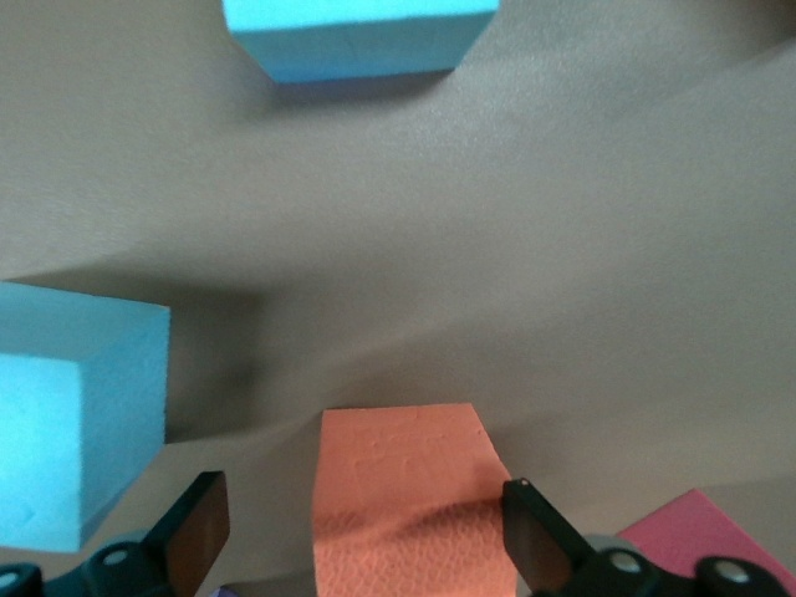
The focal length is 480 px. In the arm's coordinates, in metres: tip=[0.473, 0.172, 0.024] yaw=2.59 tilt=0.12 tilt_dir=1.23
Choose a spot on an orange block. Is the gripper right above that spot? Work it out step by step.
Orange block: pixel (404, 491)
Spot straight below the gripper: (369, 475)
Error right in the picture ≈ 0.010 m
Error up in the picture ≈ 0.010 m, ignoring height (the point only appears below the landing spot because of the viewpoint)
Picture right, in the arm's axes = (cos(yaw), sin(yaw)) = (cos(2.59), sin(2.59)) = (-0.852, 0.524)
Picture up, in the arm's axes = (-sin(yaw), cos(yaw)) = (-0.524, -0.852)
Move = error right × picture right + error up × picture up = 0.010 × (-0.852, 0.524) + 0.010 × (-0.524, -0.852) = (-0.014, -0.003) m
Goal = tip + move = (0.473, 0.172) + (-0.014, -0.003) = (0.459, 0.169) m
Distance to move = √((-0.014)² + (-0.003)²) = 0.014 m
Lined up (within 0.02 m)? 0.014 < 0.02, so yes
